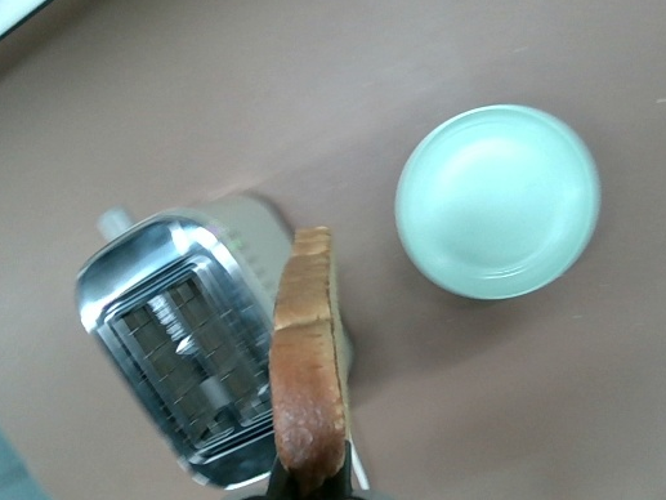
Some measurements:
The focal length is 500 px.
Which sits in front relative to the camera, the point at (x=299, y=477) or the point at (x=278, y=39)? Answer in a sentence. Of the point at (x=299, y=477) and the point at (x=278, y=39), the shallower in depth is the point at (x=299, y=477).
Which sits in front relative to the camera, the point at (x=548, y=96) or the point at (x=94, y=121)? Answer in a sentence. Of the point at (x=548, y=96) and the point at (x=94, y=121), the shallower in depth is the point at (x=548, y=96).
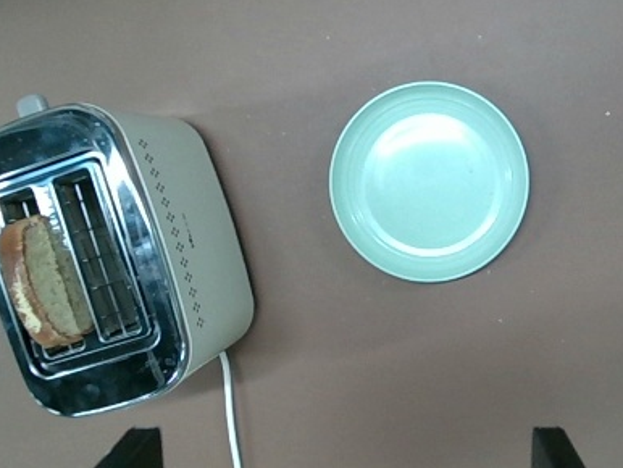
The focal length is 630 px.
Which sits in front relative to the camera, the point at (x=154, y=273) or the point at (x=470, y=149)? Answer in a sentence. Of the point at (x=154, y=273) and the point at (x=470, y=149), the shallower in depth is the point at (x=154, y=273).
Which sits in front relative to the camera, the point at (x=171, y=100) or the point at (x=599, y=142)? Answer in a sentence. Of the point at (x=171, y=100) and the point at (x=599, y=142), the shallower in depth is the point at (x=599, y=142).
